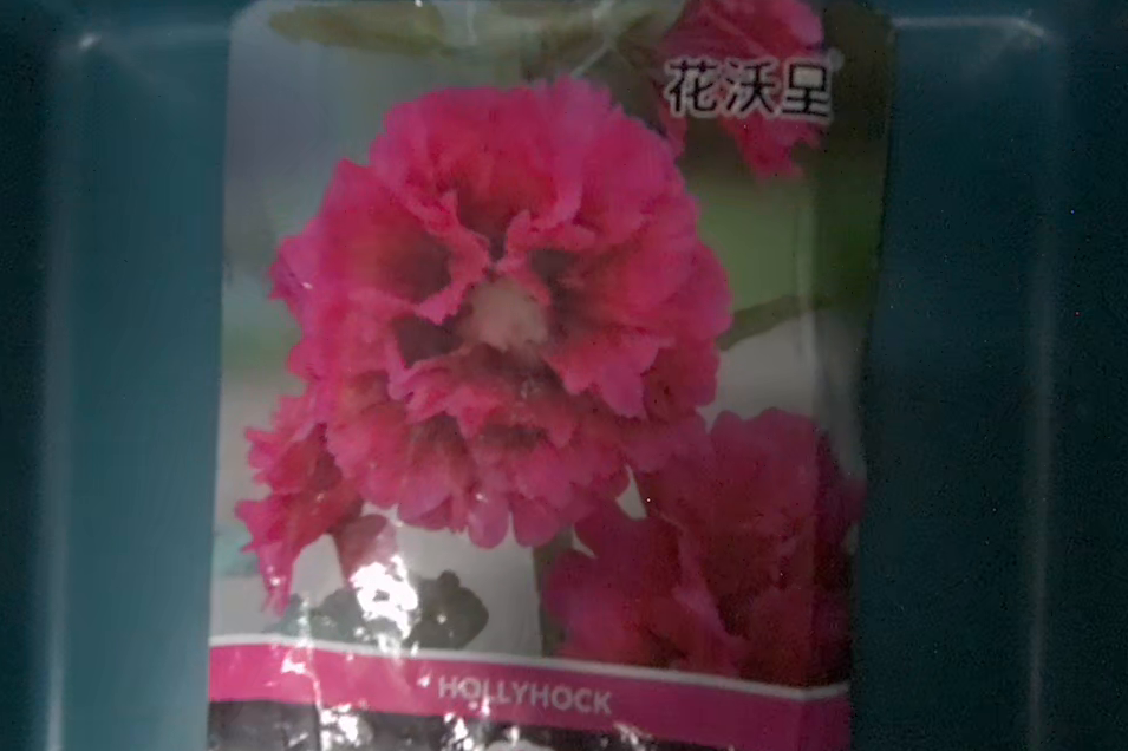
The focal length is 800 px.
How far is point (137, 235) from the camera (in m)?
0.14
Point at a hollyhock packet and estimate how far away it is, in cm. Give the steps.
Position in the image: (534, 411)
Edges: (216, 539), (852, 569)
Span in the image = √((852 − 216)² + (569 − 539)²) = 637 px
True span ≈ 11.0 cm
Distance = focal length × true span ÷ span in the image = 800 × 11.0 ÷ 637 = 13.8 cm
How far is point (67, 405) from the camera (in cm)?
14.7
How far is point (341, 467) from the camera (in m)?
0.14
